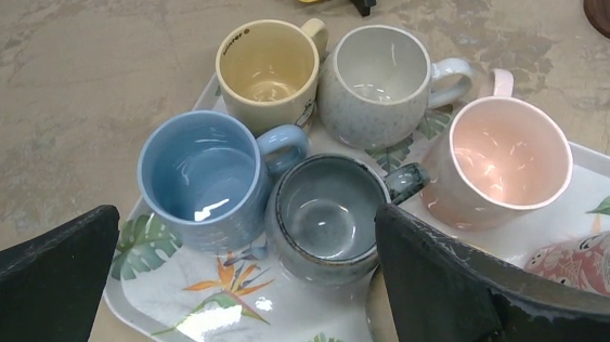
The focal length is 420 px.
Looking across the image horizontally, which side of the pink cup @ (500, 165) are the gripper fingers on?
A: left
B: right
A
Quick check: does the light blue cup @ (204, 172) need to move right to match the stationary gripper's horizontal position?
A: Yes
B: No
A
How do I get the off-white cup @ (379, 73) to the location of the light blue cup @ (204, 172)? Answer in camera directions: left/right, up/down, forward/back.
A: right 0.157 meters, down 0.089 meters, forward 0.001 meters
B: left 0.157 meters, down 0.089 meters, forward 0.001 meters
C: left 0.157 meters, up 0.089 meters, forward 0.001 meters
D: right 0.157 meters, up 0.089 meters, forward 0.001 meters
B
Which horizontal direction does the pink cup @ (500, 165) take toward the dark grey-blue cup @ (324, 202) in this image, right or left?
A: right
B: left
B
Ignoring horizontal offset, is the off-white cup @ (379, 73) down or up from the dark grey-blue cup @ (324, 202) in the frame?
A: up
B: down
A
